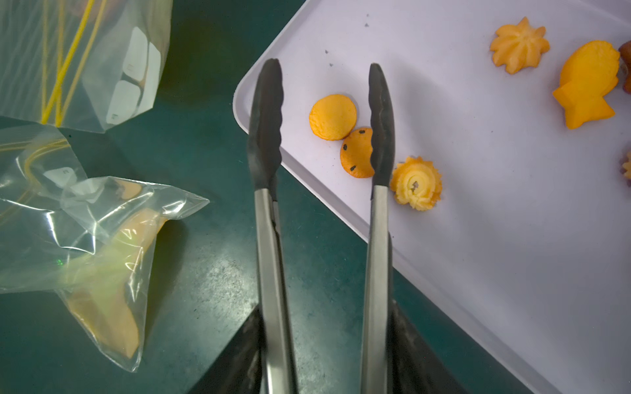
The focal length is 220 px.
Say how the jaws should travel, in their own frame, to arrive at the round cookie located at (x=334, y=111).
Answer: Move 0.8 centimetres right, 5.9 centimetres up and 15.1 centimetres forward.
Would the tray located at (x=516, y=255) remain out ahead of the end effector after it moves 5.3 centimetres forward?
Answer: yep
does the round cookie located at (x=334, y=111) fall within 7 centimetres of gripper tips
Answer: nope
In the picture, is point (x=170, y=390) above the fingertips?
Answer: Nope.
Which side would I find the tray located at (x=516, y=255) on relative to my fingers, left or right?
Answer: I'd say right.
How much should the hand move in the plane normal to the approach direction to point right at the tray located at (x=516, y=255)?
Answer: The in-plane displacement from the gripper axis to the tray located at (x=516, y=255) amounts to 14.5 centimetres right and 2.8 centimetres down.
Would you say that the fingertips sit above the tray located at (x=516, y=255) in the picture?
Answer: Nope.
